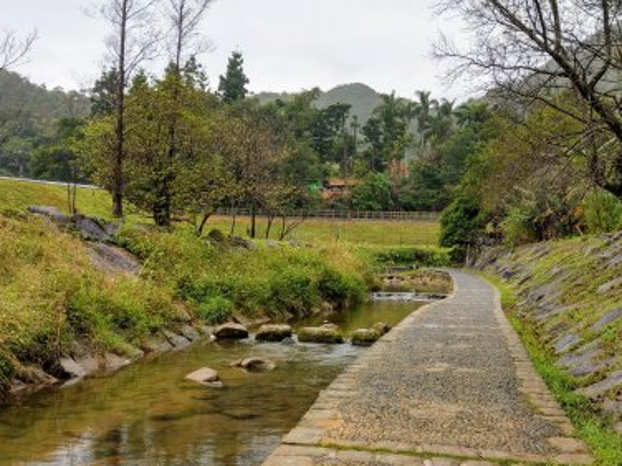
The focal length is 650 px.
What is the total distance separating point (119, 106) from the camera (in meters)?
19.1

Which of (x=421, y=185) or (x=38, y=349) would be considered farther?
(x=421, y=185)

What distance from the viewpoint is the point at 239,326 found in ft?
42.8

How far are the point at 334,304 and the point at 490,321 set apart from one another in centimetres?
816

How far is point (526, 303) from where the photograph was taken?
15.9 meters

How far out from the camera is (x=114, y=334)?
1026 centimetres

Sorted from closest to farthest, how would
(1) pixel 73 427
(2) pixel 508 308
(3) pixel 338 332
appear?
(1) pixel 73 427
(3) pixel 338 332
(2) pixel 508 308

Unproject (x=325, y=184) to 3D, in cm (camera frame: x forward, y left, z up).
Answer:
(6638, -137, 483)

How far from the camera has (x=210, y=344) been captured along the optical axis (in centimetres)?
1206

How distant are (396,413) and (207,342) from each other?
23.1ft

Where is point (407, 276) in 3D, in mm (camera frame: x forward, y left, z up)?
(34535, -5057, -2328)

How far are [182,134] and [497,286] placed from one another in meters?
12.0

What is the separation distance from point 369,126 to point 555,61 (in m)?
63.8

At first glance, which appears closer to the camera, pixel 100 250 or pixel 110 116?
pixel 100 250

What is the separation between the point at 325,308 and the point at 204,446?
13.6 metres

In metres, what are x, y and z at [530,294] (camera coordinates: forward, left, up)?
(16.94, -5.59, -1.60)

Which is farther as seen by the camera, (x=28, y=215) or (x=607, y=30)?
(x=28, y=215)

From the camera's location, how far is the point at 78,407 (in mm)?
7187

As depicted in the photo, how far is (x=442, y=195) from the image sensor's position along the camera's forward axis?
63877 mm

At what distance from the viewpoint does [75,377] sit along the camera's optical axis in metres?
8.58

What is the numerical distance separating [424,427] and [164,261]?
1116cm

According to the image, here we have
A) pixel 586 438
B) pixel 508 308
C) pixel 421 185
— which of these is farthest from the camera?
pixel 421 185

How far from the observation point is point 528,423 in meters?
5.50
